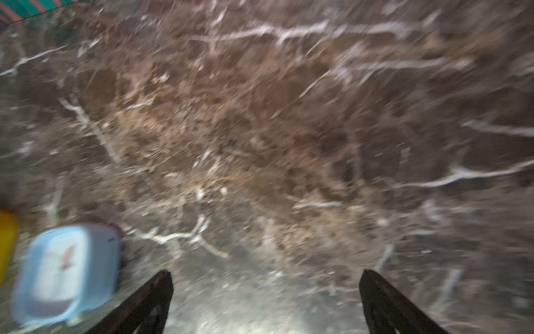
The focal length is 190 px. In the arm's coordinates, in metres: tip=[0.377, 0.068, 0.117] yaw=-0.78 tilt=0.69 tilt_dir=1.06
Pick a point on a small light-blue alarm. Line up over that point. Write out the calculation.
Small light-blue alarm: at (66, 272)
Spot straight below the gripper: (288, 244)
Offset right in the image ~ -0.240 m
Offset up in the image ~ -0.031 m
Image right, in the arm's axes = (cos(yaw), sin(yaw)) = (cos(-0.78), sin(-0.78)) = (0.711, -0.703)
Image up, in the arm's axes = (-sin(yaw), cos(yaw)) = (0.703, 0.711)
Move = offset right * image right + offset up * image up = -0.240 * (0.711, -0.703) + (-0.031) * (0.703, 0.711) = (-0.192, 0.147) m
New position = tip + move = (0.377, 0.068) + (-0.192, 0.147) = (0.185, 0.215) m
Distance to move = sqrt((-0.192)**2 + 0.147**2) = 0.242 m
Lined up before moving (within 0.02 m)? 0.242 >= 0.02, so no
